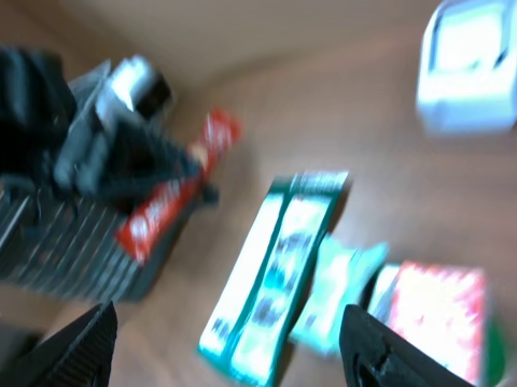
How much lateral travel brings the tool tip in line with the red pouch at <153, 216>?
6.4 cm left

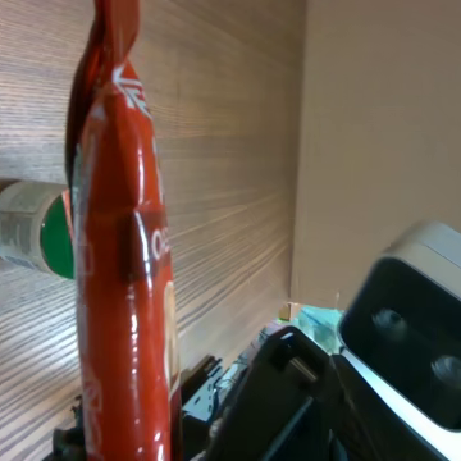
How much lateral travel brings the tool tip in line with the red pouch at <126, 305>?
1.8 cm left

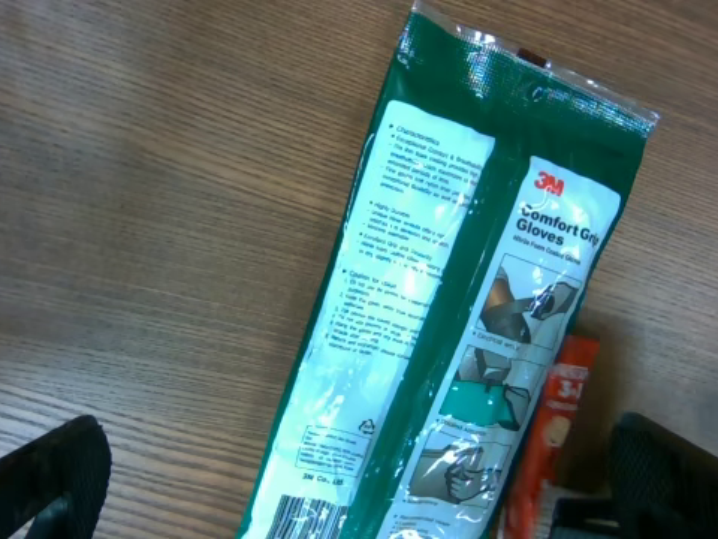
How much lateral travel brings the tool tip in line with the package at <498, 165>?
6.4 cm right

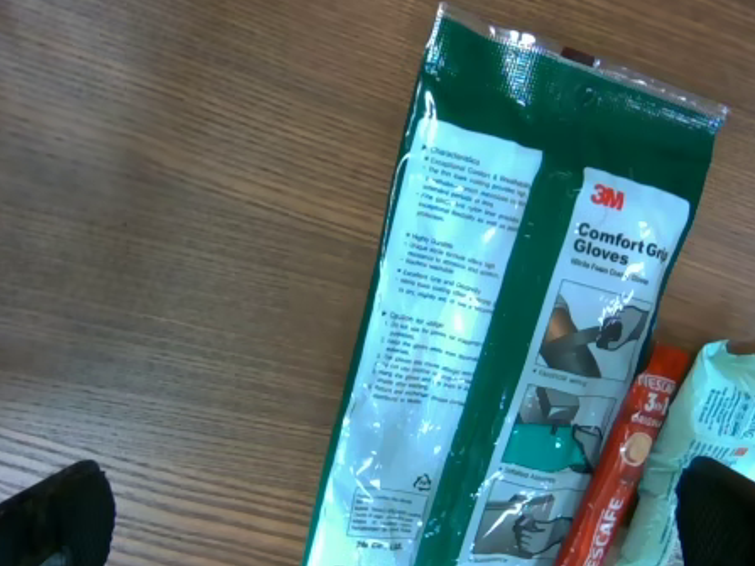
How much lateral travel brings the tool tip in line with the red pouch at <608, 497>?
9.8 cm right

